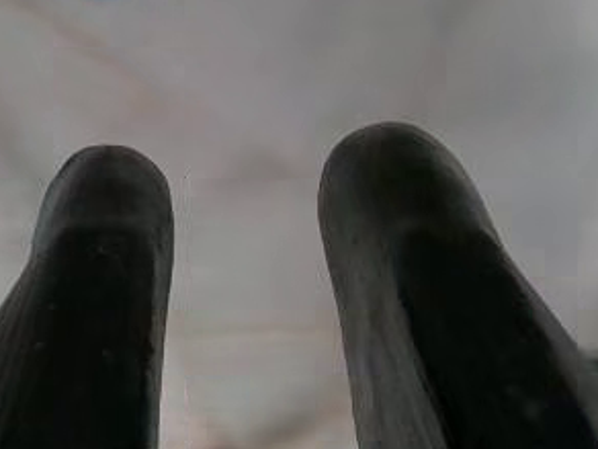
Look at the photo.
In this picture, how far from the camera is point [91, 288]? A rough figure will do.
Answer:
It's roughly 7 cm from the lens.
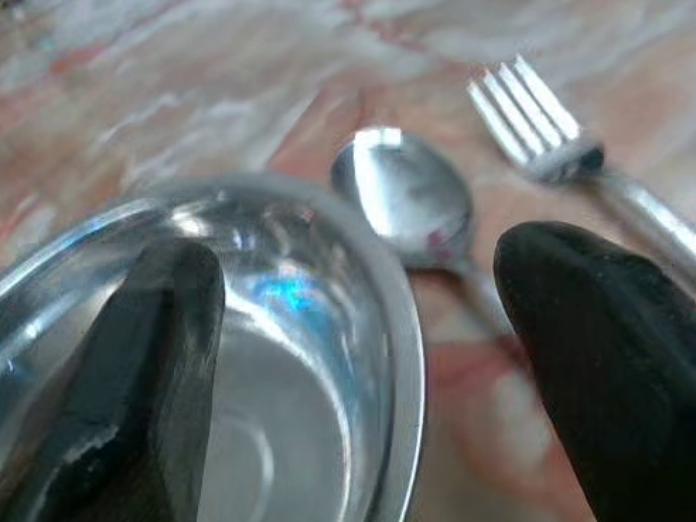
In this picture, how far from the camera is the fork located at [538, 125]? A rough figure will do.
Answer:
It's roughly 19 cm from the lens.
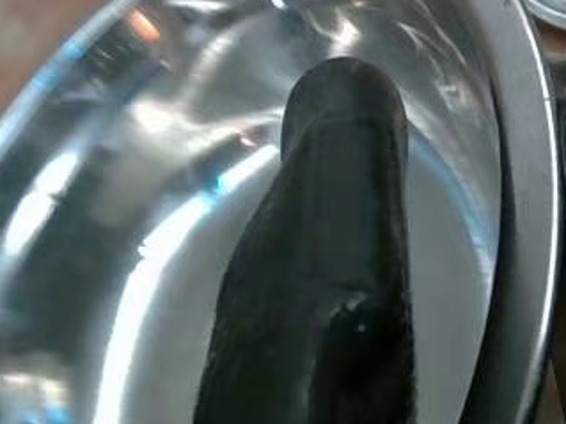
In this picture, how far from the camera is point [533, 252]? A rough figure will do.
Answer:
It's roughly 7 cm from the lens.
